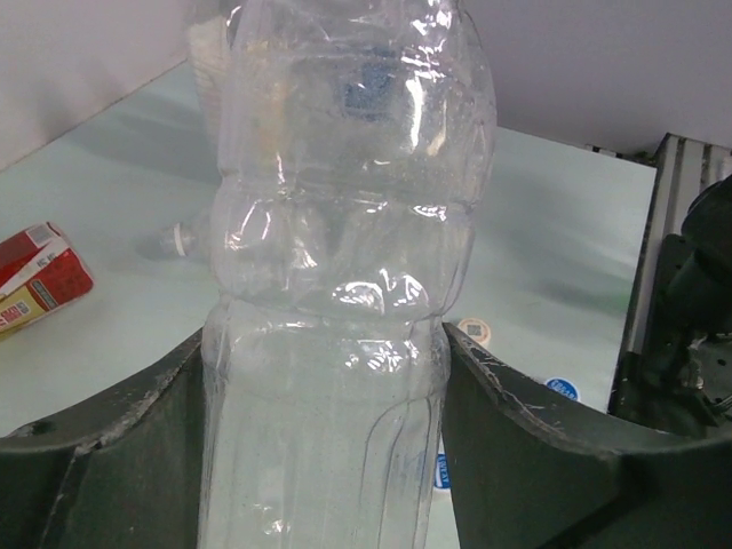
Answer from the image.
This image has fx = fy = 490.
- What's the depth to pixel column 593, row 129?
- around 27.4in
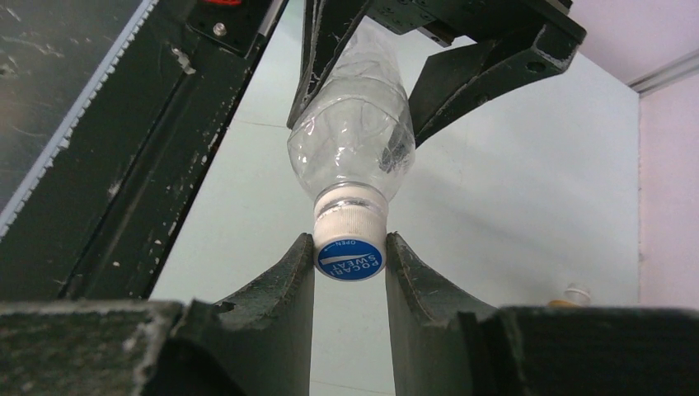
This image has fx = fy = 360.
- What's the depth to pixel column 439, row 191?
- around 19.1in
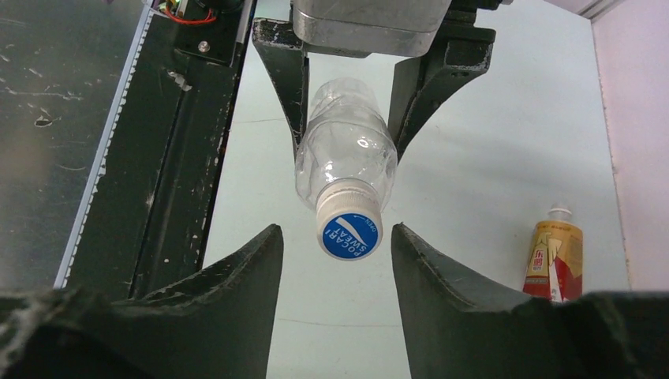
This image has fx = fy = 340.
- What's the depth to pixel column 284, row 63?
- around 6.1in
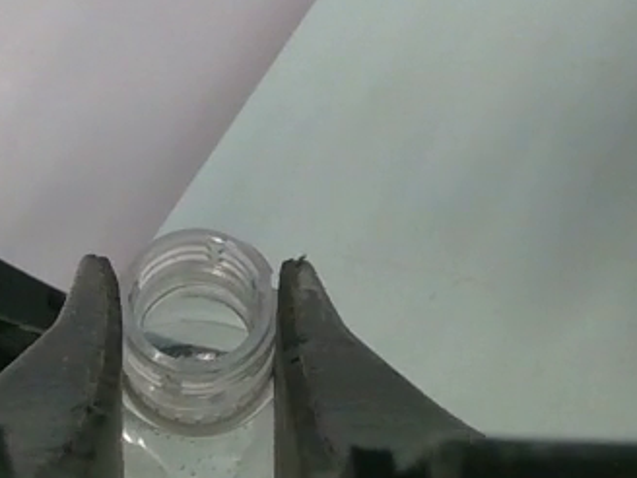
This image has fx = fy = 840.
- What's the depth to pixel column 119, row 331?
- around 4.4in
